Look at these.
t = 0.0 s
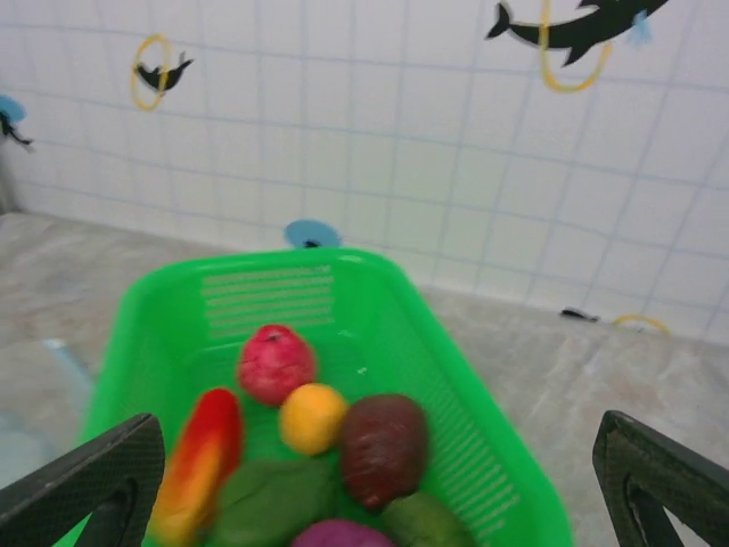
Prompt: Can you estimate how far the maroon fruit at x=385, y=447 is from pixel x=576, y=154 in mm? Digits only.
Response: 407

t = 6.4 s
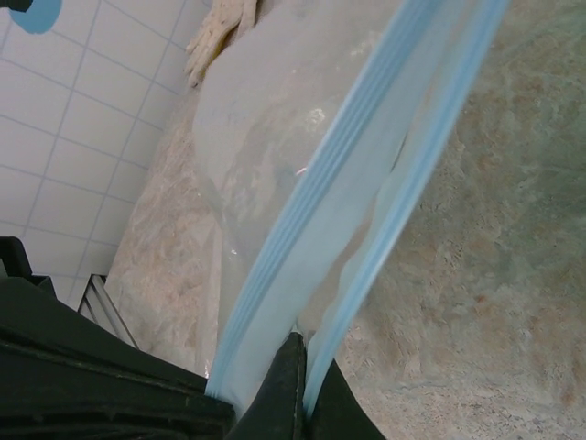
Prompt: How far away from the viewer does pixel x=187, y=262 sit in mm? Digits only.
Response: 410

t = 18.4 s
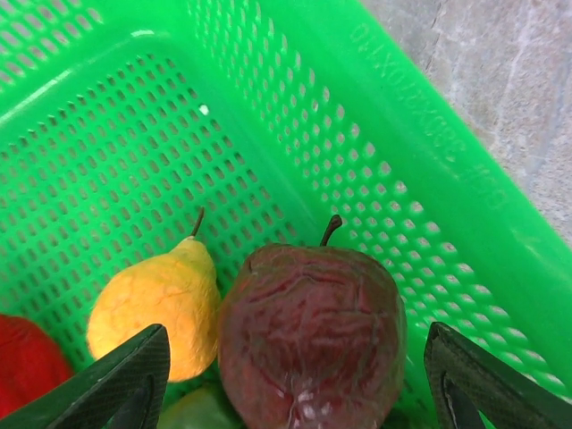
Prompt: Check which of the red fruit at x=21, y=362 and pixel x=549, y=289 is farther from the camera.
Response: red fruit at x=21, y=362

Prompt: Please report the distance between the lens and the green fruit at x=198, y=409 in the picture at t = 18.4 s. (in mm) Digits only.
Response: 131

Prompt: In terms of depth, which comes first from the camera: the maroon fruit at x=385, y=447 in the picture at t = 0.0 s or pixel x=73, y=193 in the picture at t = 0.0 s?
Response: maroon fruit at x=385, y=447 in the picture at t = 0.0 s

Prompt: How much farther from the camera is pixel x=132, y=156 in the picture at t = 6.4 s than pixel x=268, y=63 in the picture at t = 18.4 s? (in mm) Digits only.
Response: 464

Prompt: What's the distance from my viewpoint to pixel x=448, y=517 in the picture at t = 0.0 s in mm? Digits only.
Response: 276

